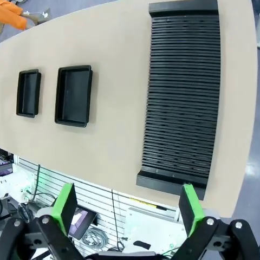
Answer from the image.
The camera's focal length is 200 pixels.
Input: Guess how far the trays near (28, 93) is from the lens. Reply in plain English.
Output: Looks like 73.3 cm.
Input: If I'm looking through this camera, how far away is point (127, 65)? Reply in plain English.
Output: About 53.1 cm.
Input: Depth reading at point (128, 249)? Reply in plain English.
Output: Depth: 52.6 cm.
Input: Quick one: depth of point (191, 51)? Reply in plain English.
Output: I'd estimate 43.0 cm.
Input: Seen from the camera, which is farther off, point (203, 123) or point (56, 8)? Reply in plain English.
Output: Point (56, 8) is further.
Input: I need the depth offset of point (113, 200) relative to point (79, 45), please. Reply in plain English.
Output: About 14.1 cm further away.
